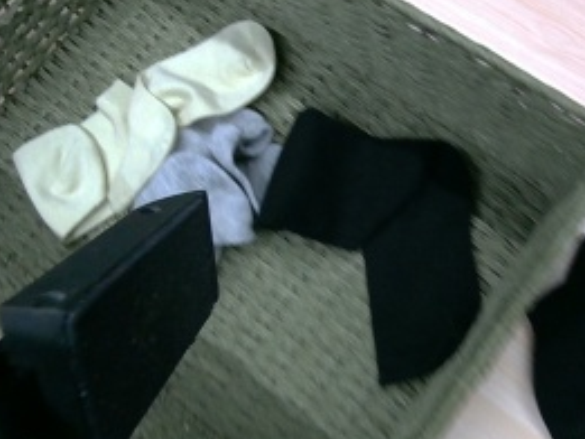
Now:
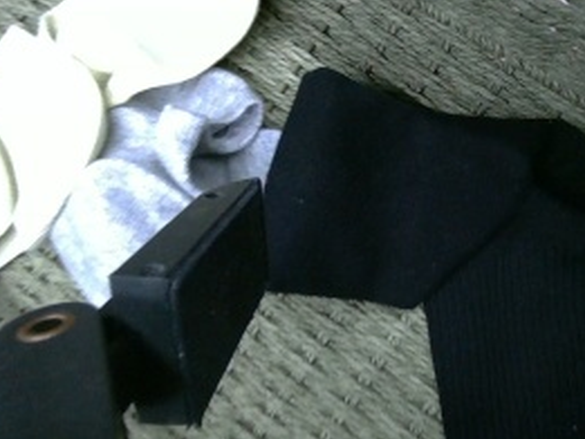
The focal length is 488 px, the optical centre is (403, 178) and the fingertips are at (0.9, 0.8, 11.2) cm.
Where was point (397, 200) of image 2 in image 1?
[348, 185]
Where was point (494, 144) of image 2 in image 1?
[404, 155]
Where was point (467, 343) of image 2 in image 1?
[387, 271]
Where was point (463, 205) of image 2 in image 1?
[386, 188]
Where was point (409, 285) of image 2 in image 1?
[353, 235]
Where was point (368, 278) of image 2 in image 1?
[329, 231]
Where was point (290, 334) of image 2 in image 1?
[279, 272]
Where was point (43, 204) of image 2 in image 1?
[130, 184]
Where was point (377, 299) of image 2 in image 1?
[335, 243]
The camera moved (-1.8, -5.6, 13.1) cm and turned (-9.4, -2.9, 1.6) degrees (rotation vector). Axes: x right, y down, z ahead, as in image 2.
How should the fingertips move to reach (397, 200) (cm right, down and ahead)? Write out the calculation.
Same point in image 1: (348, 185)
Lens distortion: small
With the camera's turn undone = (348, 185) rotated by (9.4, 2.9, -1.6) degrees = (372, 106)
Shift in y = 106 - 200 = -94 px
Pixels from centre = 106 - 178 = -72 px
Depth = (focal length * move down - pixels from centre * move ahead) / shift = (488 * (-5.6) - (-72) * 13.1) / (-94) = (-2732.8 - (-943.2)) / (-94) = -1789.6 / (-94) = 19.0 cm
Right of the camera = (x - centre x) * depth / focal length = (397 - 403) * 19.0 / 488 = -0.2 cm
Down from the camera = (y - centre y) * depth / focal length = (200 - 178) * 19.0 / 488 = 0.9 cm
Offset = (right, down, depth) - fingertips = (-0.2, 0.9, 19.0) - (0.9, 0.8, 11.2) = (-1.1, 0.1, 7.8) cm
Between the fingers? no
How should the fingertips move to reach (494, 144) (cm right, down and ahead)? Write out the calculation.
Same point in image 1: (404, 155)
Lens distortion: small
With the camera's turn undone = (404, 155) rotated by (9.4, 2.9, -1.6) degrees = (427, 73)
Shift in y = 73 - 144 = -71 px
Pixels from centre = 73 - 178 = -105 px
Depth = (focal length * move down - pixels from centre * move ahead) / shift = (488 * (-5.6) - (-105) * 13.1) / (-71) = (-2732.8 - (-1375.5)) / (-71) = -1357.3 / (-71) = 19.1 cm
Right of the camera = (x - centre x) * depth / focal length = (494 - 403) * 19.1 / 488 = 3.6 cm
Down from the camera = (y - centre y) * depth / focal length = (144 - 178) * 19.1 / 488 = -1.3 cm
Offset = (right, down, depth) - fingertips = (3.6, -1.3, 19.1) - (0.9, 0.8, 11.2) = (2.7, -2.1, 7.9) cm
Between the fingers? no
